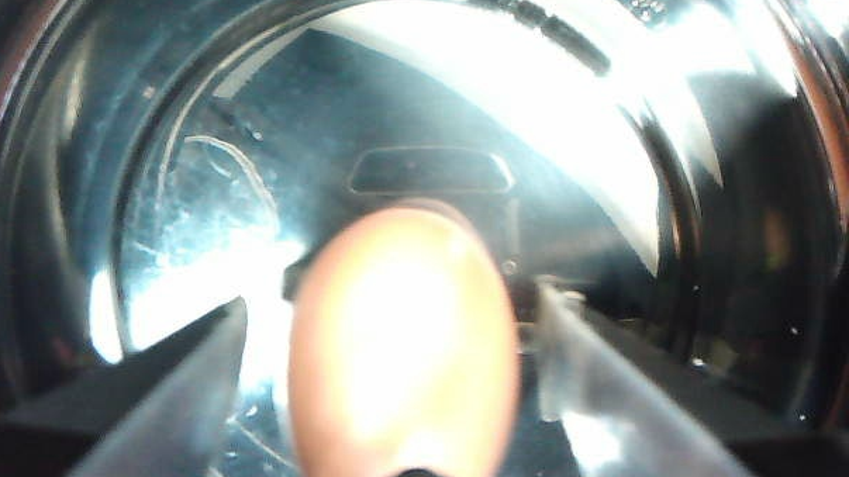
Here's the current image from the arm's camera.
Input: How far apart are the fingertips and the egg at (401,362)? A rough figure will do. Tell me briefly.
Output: The separation between the fingertips and the egg at (401,362) measures 4 centimeters.
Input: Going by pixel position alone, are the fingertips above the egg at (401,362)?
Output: Yes.
